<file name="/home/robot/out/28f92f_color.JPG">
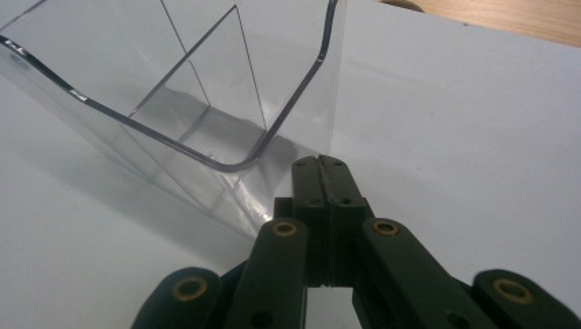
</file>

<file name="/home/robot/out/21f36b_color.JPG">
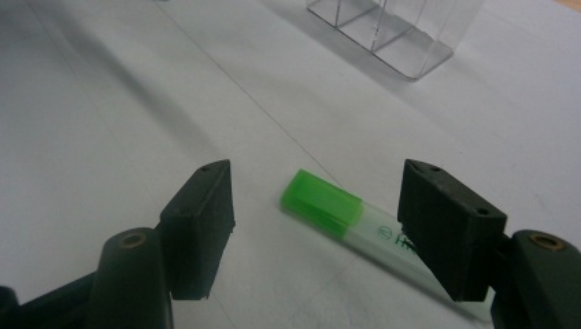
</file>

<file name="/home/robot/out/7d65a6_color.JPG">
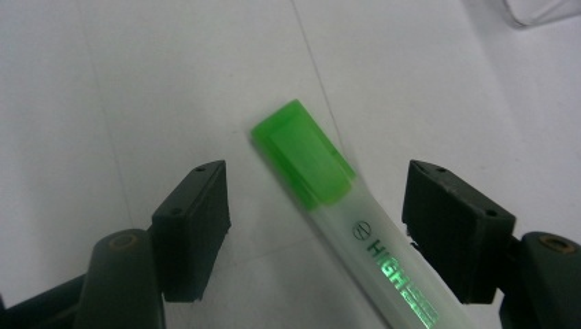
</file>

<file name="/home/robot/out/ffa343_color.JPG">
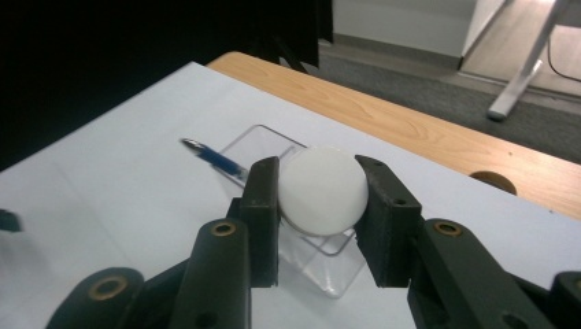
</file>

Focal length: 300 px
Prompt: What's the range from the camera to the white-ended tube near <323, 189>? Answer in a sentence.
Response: The white-ended tube near <323, 189> lies at roughly 9.1 cm from the camera.

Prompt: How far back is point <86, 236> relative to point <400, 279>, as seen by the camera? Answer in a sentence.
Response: From the viewpoint, point <86, 236> is farther than point <400, 279> by approximately 26.3 cm.

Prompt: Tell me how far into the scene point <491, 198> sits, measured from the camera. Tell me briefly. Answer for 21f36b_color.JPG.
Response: The range from the camera to point <491, 198> is 17.7 cm.

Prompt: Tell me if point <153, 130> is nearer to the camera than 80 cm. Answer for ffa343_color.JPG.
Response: Yes.

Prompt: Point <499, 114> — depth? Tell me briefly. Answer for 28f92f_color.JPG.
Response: The camera sees point <499, 114> at a depth of 17.0 cm.

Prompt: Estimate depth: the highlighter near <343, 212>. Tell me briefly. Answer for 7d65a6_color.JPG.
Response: The highlighter near <343, 212> is at a depth of 11.3 cm.

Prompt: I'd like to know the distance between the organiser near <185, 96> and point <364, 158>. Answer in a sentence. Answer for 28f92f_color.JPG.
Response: The distance from the organiser near <185, 96> to point <364, 158> is 11.9 cm.

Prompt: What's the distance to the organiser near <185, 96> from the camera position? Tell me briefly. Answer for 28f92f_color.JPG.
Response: The organiser near <185, 96> is at a depth of 19.2 cm.

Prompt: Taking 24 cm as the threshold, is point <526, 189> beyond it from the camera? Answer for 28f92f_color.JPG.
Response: No.

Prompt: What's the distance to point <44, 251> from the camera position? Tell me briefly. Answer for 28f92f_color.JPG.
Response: The camera sees point <44, 251> at a depth of 15.2 cm.

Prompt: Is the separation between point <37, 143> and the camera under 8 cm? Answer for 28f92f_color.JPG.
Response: No.

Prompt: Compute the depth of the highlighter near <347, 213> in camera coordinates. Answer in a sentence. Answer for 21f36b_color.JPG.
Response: Seen from the camera, the highlighter near <347, 213> lies at a depth of 15.6 cm.

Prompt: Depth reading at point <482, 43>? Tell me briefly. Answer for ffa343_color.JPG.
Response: Along the camera's viewing axis, point <482, 43> is 161.6 cm out.

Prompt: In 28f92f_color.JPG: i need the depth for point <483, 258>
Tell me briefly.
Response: The range from the camera to point <483, 258> is 13.4 cm.

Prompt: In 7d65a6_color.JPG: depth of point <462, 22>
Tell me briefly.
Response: The image puts point <462, 22> at a depth of 14.5 cm.

